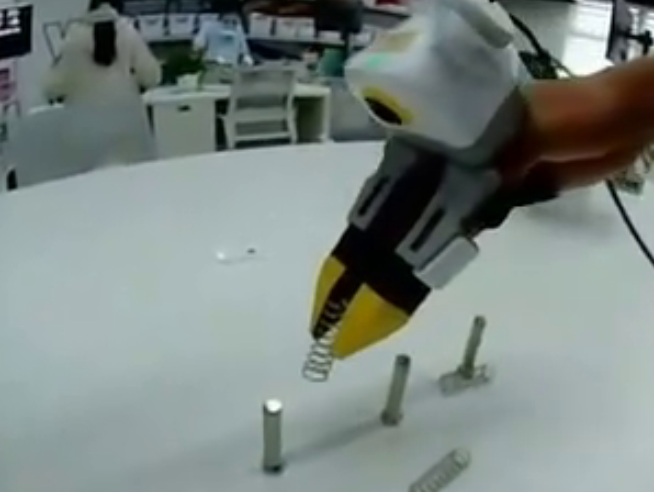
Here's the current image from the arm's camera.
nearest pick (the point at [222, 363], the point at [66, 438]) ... the point at [66, 438]
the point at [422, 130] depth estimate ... 215mm
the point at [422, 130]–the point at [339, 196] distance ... 638mm
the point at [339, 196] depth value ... 852mm
